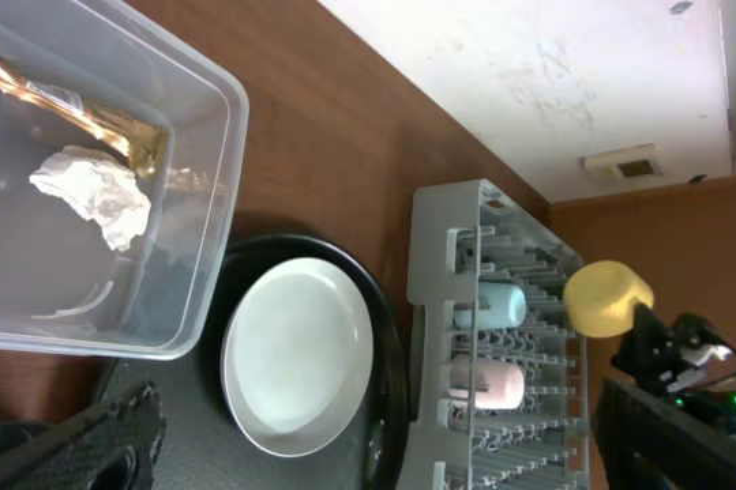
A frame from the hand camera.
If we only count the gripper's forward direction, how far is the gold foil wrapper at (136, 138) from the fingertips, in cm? About 24.5 centimetres.
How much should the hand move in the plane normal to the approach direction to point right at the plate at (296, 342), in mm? The gripper should go 85 millimetres left and 211 millimetres down.
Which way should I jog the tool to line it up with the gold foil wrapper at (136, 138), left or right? From what I can see, left.
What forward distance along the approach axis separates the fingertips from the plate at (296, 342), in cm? Approximately 28.6 centimetres.
